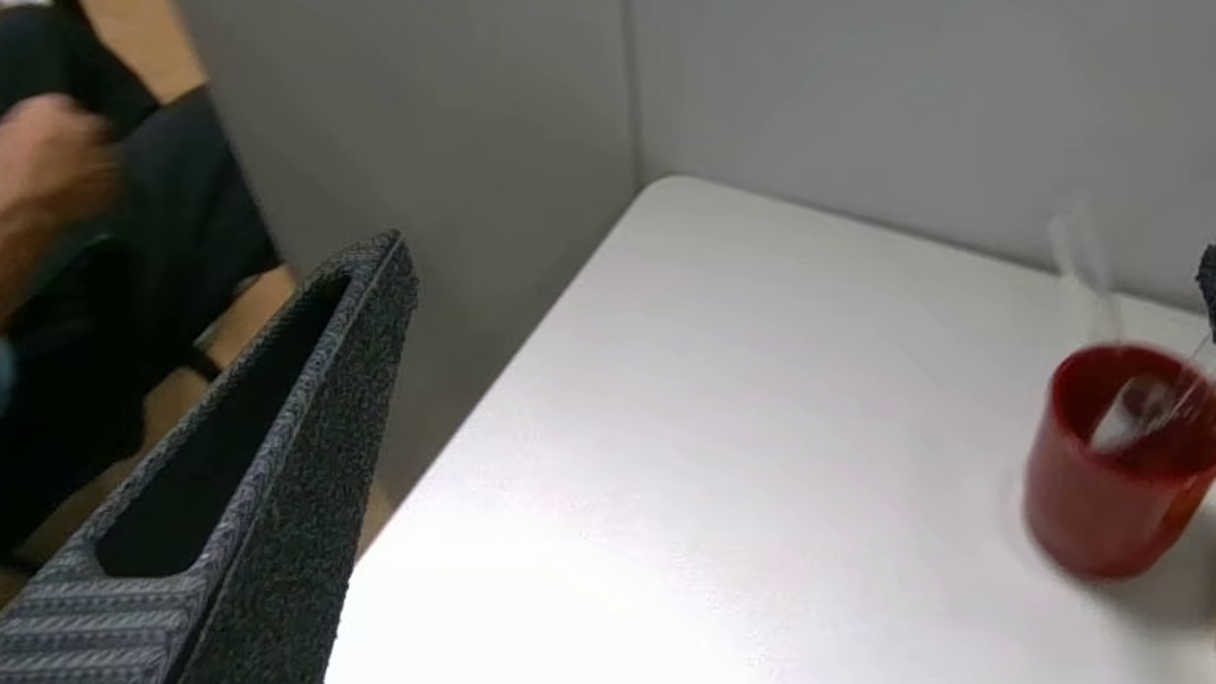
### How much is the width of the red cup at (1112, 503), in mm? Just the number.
74

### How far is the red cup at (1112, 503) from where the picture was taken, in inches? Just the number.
17.4

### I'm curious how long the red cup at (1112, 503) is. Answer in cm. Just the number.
11.2

